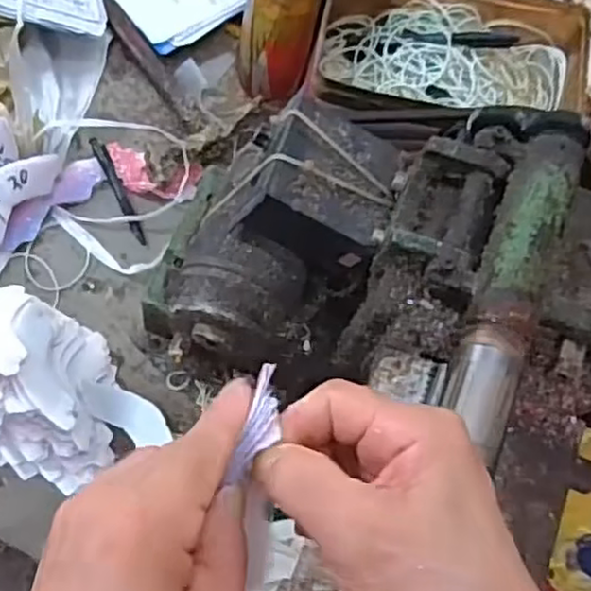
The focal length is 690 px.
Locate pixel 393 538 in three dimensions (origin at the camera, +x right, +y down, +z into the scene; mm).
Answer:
(29, 77, 221)

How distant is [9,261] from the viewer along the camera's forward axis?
24.49 inches

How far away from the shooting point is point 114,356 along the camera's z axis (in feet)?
2.000

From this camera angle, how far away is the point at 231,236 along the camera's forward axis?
49.0 centimetres

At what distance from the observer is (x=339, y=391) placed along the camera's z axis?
0.860 feet

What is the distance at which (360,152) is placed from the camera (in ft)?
1.576

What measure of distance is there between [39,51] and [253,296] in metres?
0.413

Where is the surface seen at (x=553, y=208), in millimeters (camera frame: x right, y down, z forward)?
(143, -49, 426)

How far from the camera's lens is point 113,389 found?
1.949 feet

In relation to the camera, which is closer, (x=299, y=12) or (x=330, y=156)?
(x=330, y=156)

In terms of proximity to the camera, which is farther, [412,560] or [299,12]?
[299,12]

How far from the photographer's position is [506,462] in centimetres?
41.2

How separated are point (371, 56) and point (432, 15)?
0.068 meters

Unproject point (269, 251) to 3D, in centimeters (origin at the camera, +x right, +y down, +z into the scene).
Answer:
(-2.1, -3.1, 49.1)

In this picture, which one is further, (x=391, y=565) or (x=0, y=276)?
(x=0, y=276)

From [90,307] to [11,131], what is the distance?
18.2cm

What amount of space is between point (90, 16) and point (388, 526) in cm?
65.0

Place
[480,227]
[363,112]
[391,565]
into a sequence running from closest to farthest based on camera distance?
[391,565], [480,227], [363,112]

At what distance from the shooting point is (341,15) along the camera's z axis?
0.700 meters

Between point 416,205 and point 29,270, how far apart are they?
0.369 metres

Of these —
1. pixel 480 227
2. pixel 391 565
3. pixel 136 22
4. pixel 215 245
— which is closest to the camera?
pixel 391 565

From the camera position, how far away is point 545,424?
42.3 cm

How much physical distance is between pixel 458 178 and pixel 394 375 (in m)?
0.135
